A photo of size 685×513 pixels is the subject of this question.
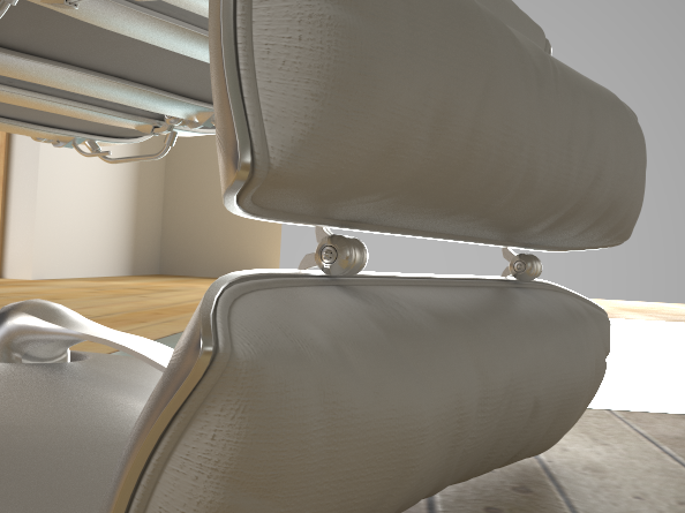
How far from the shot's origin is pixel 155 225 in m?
6.15

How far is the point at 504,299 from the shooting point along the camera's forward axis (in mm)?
684

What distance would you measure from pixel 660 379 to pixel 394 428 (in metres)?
1.16

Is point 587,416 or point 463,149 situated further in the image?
point 587,416

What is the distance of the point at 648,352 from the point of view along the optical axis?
206 cm

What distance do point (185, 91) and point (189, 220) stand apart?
5.52m

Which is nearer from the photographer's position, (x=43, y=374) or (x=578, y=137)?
(x=578, y=137)

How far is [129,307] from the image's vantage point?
266 cm

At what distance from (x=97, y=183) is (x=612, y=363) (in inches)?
145

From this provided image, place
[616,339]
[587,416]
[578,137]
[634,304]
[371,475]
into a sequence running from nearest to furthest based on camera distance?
[371,475]
[578,137]
[587,416]
[616,339]
[634,304]

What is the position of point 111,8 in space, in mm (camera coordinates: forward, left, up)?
(629, 142, 153)

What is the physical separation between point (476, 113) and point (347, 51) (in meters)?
0.10

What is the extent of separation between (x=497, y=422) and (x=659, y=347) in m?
1.73

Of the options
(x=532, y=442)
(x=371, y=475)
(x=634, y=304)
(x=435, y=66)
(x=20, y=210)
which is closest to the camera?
(x=435, y=66)

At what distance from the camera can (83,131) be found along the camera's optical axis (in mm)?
971

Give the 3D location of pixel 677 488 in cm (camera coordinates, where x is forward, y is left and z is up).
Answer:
(75, -25, -17)

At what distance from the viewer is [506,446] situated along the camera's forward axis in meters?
0.64

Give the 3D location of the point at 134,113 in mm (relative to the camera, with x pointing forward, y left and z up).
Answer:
(879, 178, 123)

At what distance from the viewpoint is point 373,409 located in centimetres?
44

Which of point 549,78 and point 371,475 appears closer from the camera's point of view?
point 371,475

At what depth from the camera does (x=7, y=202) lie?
421 centimetres

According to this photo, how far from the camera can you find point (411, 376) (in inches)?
18.9

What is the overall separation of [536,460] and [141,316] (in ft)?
5.31
